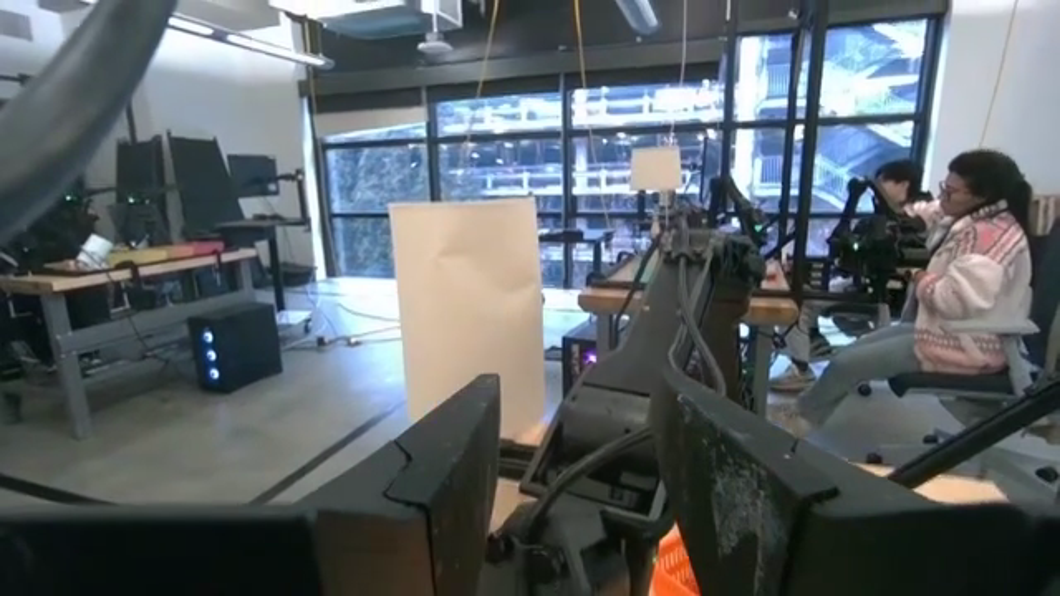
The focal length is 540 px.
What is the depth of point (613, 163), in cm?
476.0
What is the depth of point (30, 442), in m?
2.808
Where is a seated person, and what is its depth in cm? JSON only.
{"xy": [978, 283], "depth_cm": 171.4}
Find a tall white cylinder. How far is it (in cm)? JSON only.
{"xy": [467, 307], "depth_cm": 53.6}
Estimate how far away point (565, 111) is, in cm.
479.8
